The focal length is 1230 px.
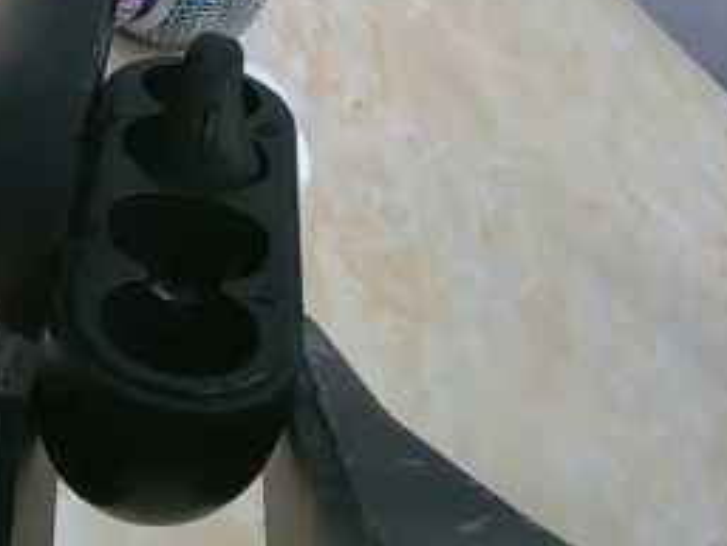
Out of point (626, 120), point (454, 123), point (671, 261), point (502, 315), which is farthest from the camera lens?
point (626, 120)

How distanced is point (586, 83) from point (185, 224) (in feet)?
1.773

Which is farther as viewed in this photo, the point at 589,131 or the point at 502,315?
the point at 589,131

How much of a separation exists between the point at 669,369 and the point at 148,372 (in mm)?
449

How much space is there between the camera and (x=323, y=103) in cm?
46.0

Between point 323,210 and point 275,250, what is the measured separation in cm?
29.9

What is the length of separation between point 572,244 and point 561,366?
7.4 cm

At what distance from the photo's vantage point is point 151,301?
0.394 ft

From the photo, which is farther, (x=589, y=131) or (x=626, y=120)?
(x=626, y=120)

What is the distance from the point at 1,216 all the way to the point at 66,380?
0.018 meters

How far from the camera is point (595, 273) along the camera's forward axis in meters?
0.539

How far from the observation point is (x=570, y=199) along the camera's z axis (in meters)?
0.560

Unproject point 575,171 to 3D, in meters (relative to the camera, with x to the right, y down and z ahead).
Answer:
(0.094, -0.047, 0.578)

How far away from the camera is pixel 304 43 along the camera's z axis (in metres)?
0.473

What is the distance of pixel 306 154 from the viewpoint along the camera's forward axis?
42.3 cm

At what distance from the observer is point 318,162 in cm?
43.6

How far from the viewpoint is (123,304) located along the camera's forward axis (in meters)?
0.119

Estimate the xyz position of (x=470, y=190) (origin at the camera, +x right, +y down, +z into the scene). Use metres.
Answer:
(0.041, -0.033, 0.503)

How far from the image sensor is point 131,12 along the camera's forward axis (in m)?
0.363

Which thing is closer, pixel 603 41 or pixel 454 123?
pixel 454 123

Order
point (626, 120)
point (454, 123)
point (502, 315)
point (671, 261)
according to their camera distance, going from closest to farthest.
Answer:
point (502, 315)
point (454, 123)
point (671, 261)
point (626, 120)

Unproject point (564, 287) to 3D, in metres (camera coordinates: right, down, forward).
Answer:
(0.078, 0.005, 0.512)

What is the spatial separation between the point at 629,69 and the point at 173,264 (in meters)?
0.595
